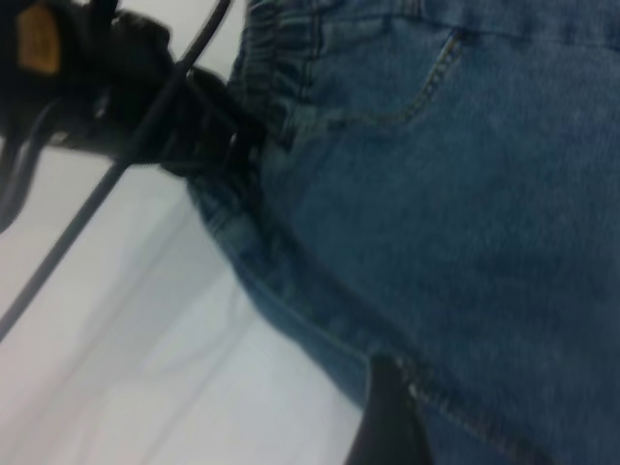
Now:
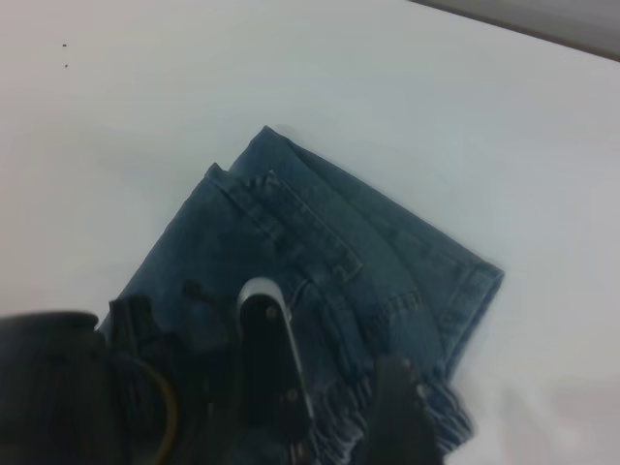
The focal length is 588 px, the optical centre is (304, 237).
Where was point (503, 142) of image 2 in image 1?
out of view
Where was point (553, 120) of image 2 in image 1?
out of view
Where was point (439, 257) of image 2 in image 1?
out of view
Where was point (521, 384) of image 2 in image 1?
out of view
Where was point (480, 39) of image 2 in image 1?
out of view
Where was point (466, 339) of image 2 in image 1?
out of view
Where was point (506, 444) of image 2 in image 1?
out of view
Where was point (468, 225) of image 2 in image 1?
out of view
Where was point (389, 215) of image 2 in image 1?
out of view
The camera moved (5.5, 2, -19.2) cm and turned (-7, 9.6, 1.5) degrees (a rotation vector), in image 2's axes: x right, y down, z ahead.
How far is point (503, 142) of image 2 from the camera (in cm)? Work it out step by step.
In image 1: out of view, so can't triangulate
Depth by eye ≈ 44.7 cm
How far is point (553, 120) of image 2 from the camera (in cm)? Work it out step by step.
In image 1: out of view, so can't triangulate
Depth by eye ≈ 44.1 cm
